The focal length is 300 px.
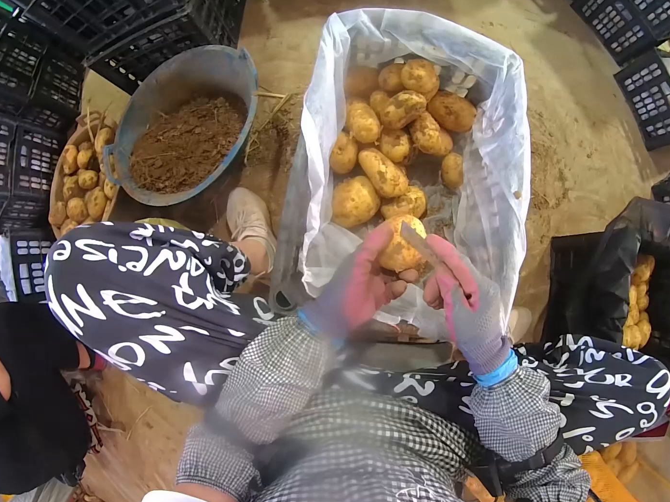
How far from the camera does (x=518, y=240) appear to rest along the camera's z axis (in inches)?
14.55

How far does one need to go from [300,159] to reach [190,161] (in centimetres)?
38.7

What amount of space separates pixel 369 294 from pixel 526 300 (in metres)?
0.538

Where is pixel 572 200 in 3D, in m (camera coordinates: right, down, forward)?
(0.669, -0.160, 0.640)

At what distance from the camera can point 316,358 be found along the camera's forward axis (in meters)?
0.311

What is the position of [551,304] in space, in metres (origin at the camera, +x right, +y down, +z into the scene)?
(0.551, 0.131, 0.605)

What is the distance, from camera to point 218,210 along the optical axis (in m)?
0.700

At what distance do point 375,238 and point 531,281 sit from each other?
57.5 centimetres

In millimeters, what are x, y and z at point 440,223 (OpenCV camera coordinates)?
(235, -63, 635)

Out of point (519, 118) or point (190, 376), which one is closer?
point (190, 376)

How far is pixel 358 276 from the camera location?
31.8 centimetres

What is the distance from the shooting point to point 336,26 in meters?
0.387

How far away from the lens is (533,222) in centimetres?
64.5

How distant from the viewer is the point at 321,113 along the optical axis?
39.7 centimetres

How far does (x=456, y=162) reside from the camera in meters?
0.573

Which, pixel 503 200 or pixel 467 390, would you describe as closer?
pixel 467 390

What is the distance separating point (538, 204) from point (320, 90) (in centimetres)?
61.1

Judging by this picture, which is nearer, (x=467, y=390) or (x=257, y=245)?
(x=467, y=390)

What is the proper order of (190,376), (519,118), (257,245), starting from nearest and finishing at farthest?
(190,376) → (519,118) → (257,245)

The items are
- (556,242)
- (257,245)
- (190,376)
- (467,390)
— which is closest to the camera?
(190,376)

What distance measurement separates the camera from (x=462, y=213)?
1.785 feet

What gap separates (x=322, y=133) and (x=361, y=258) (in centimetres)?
20.7

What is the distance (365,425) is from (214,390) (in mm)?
183
